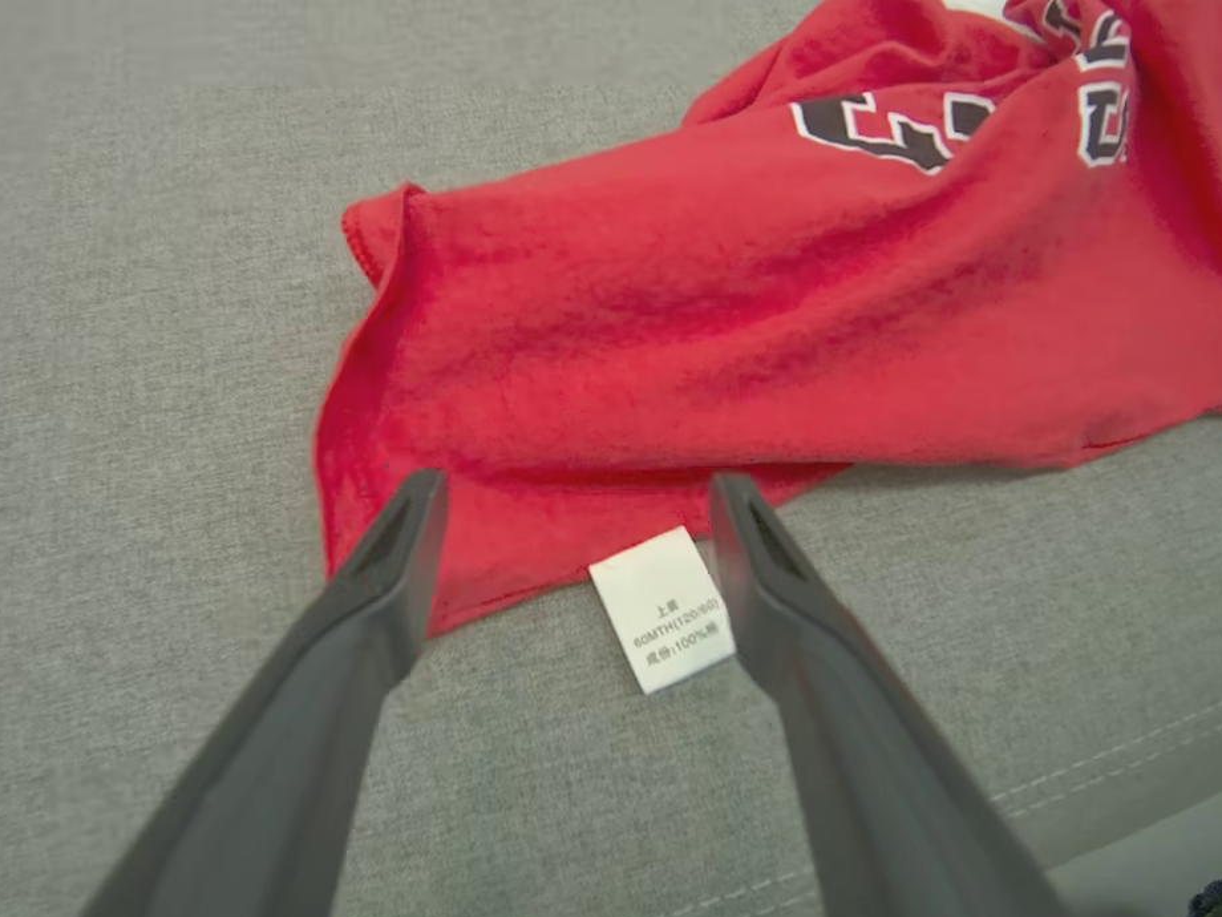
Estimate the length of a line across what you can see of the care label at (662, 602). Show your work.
True size ~ 3.2 cm
Opposite edges: (637, 546), (694, 674)
Apparent size = sqrt((694 - 637)**2 + (674 - 546)**2) = 140 px
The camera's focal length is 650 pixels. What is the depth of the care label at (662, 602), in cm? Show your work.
Depth = focal length * true size / apparent size = 650 * 3.2 / 140 = 14.9 cm
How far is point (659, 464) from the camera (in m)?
0.159
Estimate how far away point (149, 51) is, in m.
0.258
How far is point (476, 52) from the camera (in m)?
0.257
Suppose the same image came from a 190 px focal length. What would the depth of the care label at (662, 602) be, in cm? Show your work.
Depth = focal length * true size / apparent size = 190 * 3.2 / 140 = 4.3 cm
